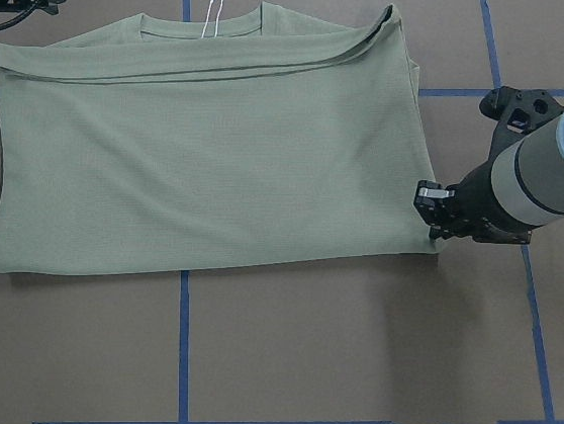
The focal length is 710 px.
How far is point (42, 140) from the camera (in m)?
0.856
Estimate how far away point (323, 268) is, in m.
0.821
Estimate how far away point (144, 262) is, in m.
0.806
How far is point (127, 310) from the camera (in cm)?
79.8
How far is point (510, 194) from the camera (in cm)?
60.3
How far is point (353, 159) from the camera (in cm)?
85.5
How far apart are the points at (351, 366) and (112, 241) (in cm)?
30.3
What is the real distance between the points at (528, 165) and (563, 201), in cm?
3.9
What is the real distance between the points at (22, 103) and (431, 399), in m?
0.586
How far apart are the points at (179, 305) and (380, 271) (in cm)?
23.7
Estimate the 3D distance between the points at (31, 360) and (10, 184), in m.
0.202
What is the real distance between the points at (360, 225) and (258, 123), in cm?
17.4
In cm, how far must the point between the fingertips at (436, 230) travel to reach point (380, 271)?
7.9
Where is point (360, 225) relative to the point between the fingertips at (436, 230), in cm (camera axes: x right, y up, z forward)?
-8.4, 0.5, 1.3
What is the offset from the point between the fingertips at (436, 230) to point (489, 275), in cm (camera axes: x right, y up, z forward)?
6.6, -5.4, 1.1
